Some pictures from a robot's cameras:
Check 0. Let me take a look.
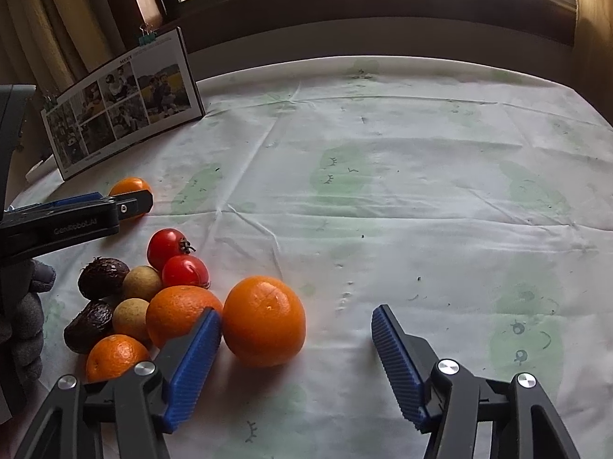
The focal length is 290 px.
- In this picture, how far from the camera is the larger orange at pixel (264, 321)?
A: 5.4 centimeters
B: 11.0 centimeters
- B
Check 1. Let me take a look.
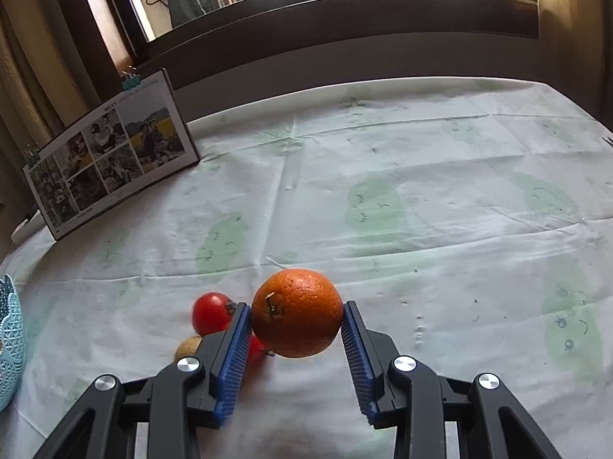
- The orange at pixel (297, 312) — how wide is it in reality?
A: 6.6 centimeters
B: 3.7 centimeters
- B
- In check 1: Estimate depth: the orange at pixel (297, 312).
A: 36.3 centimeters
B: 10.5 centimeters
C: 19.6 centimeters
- B
